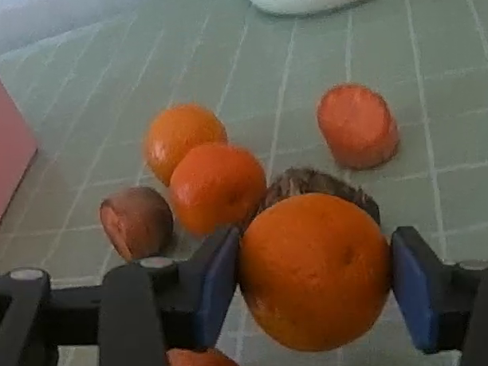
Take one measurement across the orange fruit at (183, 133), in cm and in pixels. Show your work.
True span: about 3.6 cm
Endpoints: (145, 162), (212, 112)
Span in pixels = sqrt((212 - 145)^2 + (162 - 112)^2) = 84 px
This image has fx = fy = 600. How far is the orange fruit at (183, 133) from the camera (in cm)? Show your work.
Distance from the camera = focal length * true span / span in pixels = 600 * 3.6 / 84 = 25.7 cm
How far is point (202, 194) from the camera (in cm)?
21.8
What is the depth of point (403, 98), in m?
0.277
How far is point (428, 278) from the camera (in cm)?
9.8
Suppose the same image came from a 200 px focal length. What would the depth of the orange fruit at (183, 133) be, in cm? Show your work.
Distance from the camera = focal length * true span / span in pixels = 200 * 3.6 / 84 = 8.6 cm
